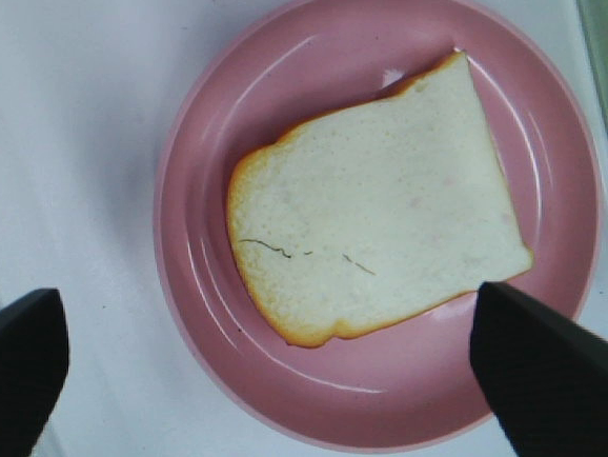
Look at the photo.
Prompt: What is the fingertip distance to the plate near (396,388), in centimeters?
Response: roughly 17.5 centimetres

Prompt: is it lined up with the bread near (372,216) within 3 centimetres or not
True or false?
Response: false

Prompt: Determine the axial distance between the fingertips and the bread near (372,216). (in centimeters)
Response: roughly 11.3 centimetres

